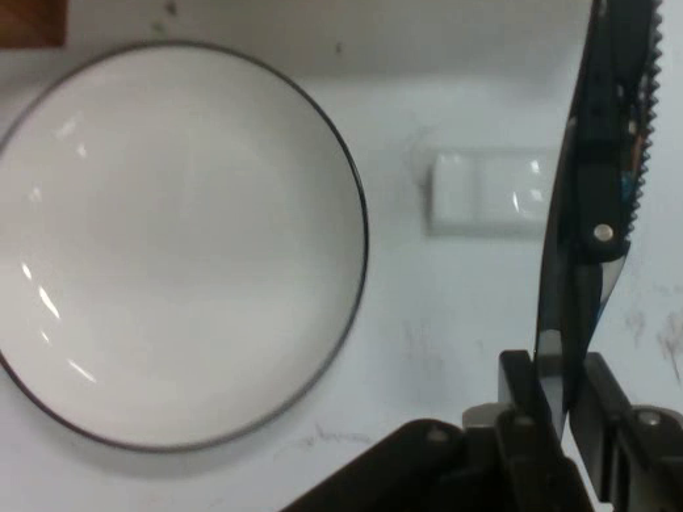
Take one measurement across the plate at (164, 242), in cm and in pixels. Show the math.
Actual size ≈ 17.8 cm
Edge pixels: (184, 41), (184, 449)
Size in pixels = 449 - 41 = 408 px
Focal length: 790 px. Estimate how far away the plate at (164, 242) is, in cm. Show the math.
Depth = focal length · actual size / size in pixels = 790 · 17.8 / 408 = 34.5 cm
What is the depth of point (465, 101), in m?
0.372
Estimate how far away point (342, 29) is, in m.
0.380
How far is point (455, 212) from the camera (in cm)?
35.1
